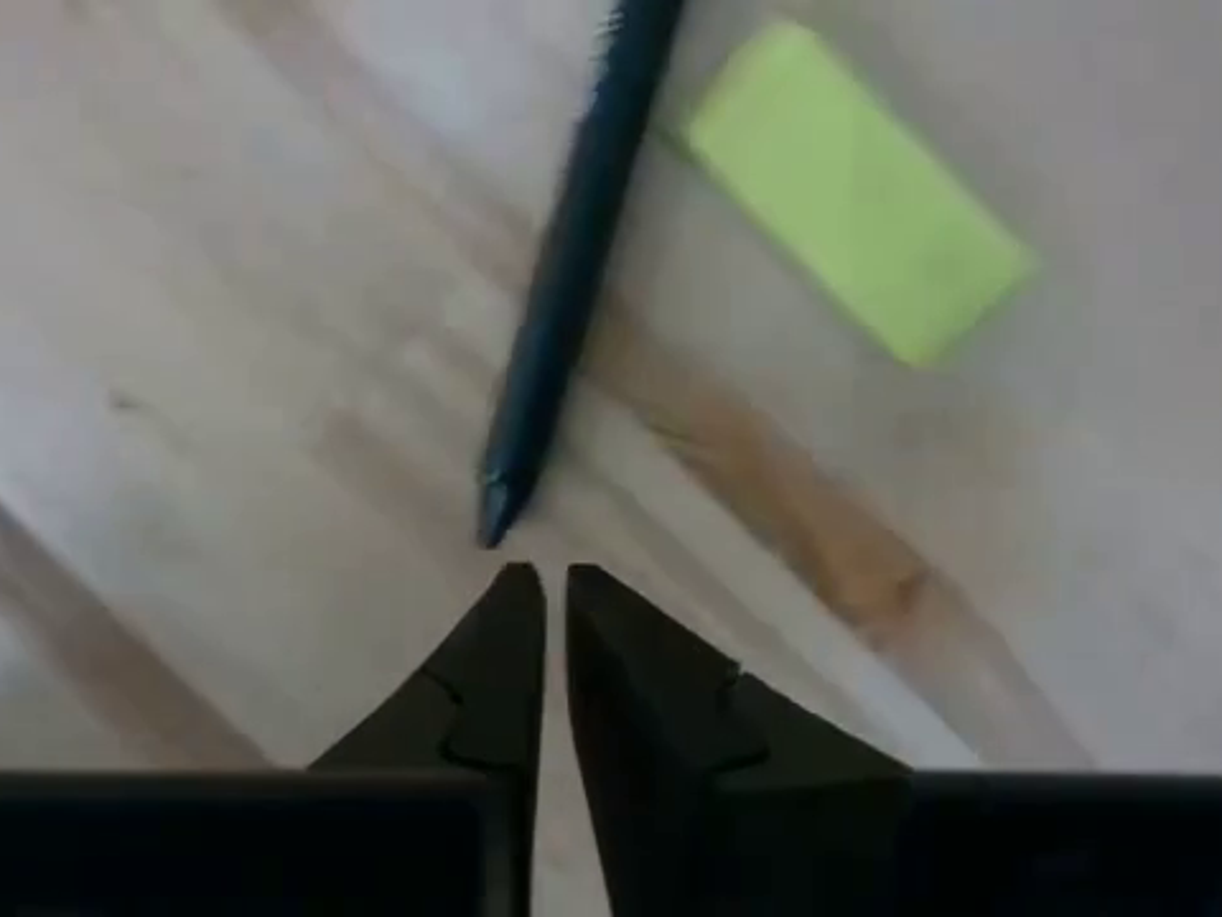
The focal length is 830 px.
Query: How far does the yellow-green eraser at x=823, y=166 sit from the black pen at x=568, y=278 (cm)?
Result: 4.0 cm
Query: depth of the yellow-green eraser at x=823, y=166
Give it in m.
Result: 0.119 m
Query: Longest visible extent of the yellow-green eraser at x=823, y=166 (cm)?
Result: 5.2 cm
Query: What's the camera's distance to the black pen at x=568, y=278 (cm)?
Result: 12.2 cm
